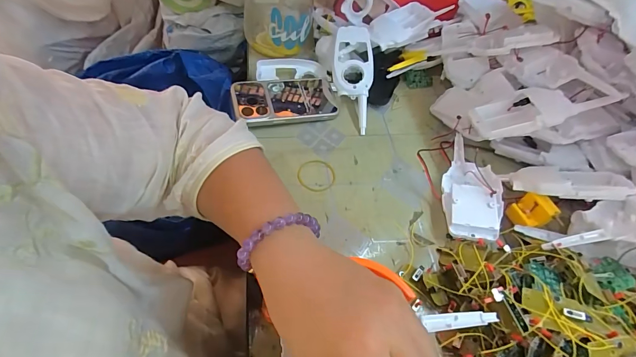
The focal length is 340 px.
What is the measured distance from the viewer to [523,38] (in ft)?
1.538

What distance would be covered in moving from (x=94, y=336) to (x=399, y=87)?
1.641 feet

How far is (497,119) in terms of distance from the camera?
0.443 m

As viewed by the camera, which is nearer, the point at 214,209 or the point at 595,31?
the point at 214,209

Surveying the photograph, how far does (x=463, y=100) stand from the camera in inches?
18.83

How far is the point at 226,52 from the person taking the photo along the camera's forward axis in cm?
70.7

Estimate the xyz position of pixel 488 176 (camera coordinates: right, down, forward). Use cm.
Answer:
(20.9, -0.2, 43.3)

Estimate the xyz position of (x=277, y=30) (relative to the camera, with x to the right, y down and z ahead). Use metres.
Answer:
(-0.063, -0.229, 0.523)

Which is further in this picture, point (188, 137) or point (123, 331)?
point (188, 137)

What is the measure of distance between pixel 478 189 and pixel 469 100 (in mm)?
139

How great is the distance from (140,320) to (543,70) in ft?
1.792

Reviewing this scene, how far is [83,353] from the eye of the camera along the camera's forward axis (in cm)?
20.0

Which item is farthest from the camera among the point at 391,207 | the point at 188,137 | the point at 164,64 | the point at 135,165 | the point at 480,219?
the point at 164,64

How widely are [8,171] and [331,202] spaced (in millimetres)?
304

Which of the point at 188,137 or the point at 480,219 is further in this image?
the point at 480,219

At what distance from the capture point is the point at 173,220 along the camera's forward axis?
50.5 centimetres

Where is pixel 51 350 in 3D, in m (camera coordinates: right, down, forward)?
(-0.149, 0.096, 0.185)

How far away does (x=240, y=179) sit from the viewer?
0.287m

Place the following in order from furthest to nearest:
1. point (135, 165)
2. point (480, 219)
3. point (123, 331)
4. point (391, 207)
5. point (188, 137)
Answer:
1. point (391, 207)
2. point (480, 219)
3. point (188, 137)
4. point (135, 165)
5. point (123, 331)

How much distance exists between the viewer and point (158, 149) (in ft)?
0.880

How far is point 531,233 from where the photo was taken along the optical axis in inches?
15.19

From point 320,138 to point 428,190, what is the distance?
158 mm

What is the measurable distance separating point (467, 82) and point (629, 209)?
0.250 metres
